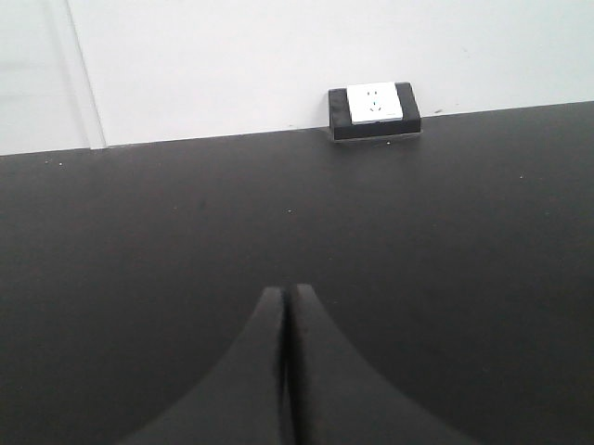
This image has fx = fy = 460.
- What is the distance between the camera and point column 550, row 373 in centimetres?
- 29.4 centimeters
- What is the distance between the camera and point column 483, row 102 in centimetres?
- 84.6 centimeters
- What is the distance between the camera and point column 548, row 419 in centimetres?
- 26.3 centimeters
